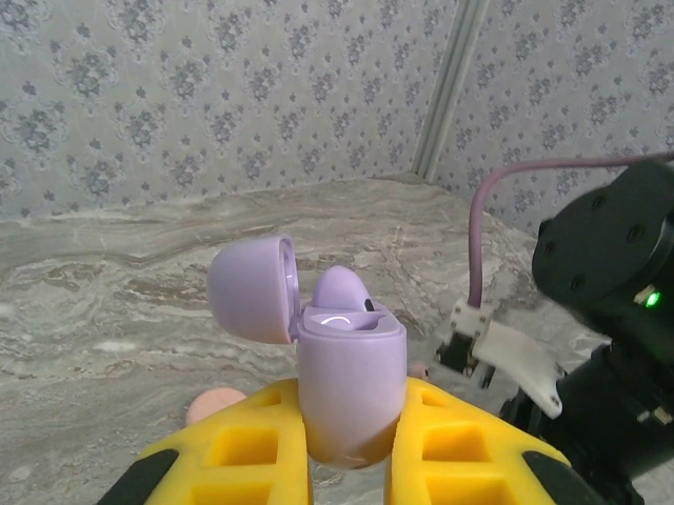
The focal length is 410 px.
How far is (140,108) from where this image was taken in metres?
0.53

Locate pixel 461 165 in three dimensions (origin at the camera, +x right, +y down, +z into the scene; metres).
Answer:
(0.261, -0.191, 0.899)

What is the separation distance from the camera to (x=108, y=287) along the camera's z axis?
417 millimetres

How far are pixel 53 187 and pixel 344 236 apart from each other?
38.3 cm

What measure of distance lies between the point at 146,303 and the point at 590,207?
38.6 centimetres

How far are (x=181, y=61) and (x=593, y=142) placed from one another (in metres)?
0.66

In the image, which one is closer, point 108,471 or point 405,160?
point 108,471

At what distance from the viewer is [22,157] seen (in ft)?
1.57

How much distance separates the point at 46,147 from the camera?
48.8 cm

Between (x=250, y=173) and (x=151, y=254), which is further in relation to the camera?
(x=250, y=173)

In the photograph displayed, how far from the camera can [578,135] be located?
712mm

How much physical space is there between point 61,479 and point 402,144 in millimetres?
809

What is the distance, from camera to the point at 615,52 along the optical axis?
2.133 feet

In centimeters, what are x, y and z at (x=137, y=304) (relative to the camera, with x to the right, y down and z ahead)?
(-20.2, 5.1, 40.6)

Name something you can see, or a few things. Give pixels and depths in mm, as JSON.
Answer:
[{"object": "charging case", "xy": [351, 363], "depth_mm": 68}]

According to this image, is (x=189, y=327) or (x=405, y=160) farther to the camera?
(x=405, y=160)

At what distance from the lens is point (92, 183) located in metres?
0.54

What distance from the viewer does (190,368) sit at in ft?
1.16
